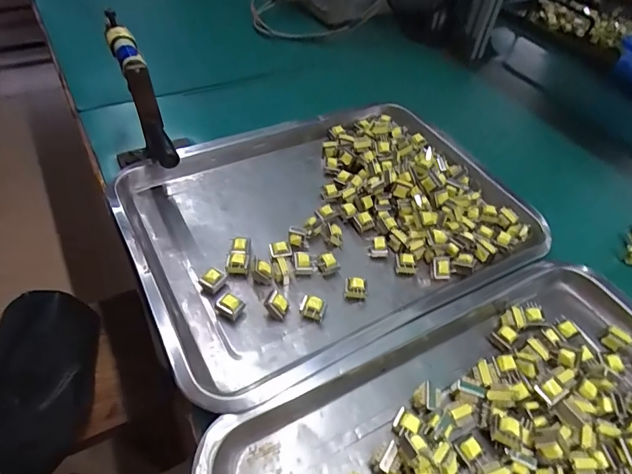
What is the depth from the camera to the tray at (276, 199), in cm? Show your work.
Edge pixels: (167, 359), (544, 217)
Real size across the line of sight ≈ 40.7 cm
Size in pixels = √((544 − 167)² + (359 − 217)²) = 403 px
Focal length ≈ 420 px
Distance = focal length × real size / size in pixels = 420 × 40.7 / 403 = 42.4 cm
